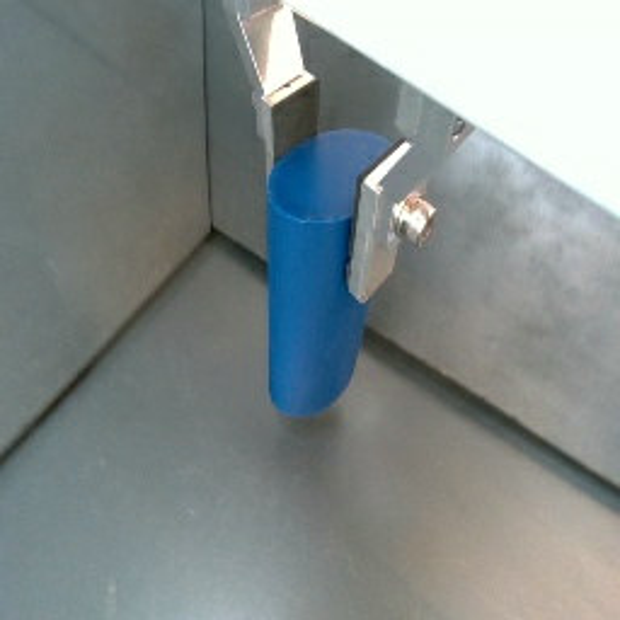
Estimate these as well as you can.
Check: the spot at pixel (56, 388) nearer than 20 inches to camera?
yes
So how far is the spot at pixel (504, 279) from the spot at pixel (56, 388), in inches? Use a full sentence.
The estimated distance from the spot at pixel (56, 388) to the spot at pixel (504, 279) is 10.7 inches.
In this picture, how far from the camera is the spot at pixel (376, 260), in inches? Use a full sentence.
From the look of it, the spot at pixel (376, 260) is 5.0 inches from the camera.
What's the z-distance of the spot at pixel (115, 49) from the camera, in inches? Use a full sentence.
The depth of the spot at pixel (115, 49) is 10.2 inches.
So how far away from us is the spot at pixel (289, 395) in this picture, in inches? Use a full sentence.
The z-distance from the camera to the spot at pixel (289, 395) is 7.3 inches.
Estimate depth: the spot at pixel (504, 279). (in inches) Use a full sentence.
The distance between the camera and the spot at pixel (504, 279) comes out to 8.8 inches.
How much distance separates the camera from the spot at pixel (541, 512), in inches? Use a full sentence.
The spot at pixel (541, 512) has a depth from the camera of 8.1 inches.
Need depth of the spot at pixel (260, 129) from the camera. (in inches) Use a full sentence.
The spot at pixel (260, 129) has a depth from the camera of 5.6 inches.
